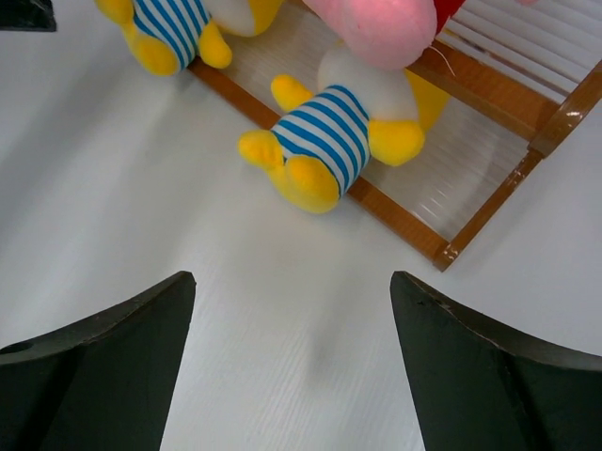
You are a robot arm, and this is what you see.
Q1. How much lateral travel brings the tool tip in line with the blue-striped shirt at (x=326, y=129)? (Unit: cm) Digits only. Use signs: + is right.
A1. 2.3

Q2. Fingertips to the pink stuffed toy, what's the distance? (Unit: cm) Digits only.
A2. 10.2

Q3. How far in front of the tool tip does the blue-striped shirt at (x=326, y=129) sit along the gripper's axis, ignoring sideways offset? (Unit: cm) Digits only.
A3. 14.5

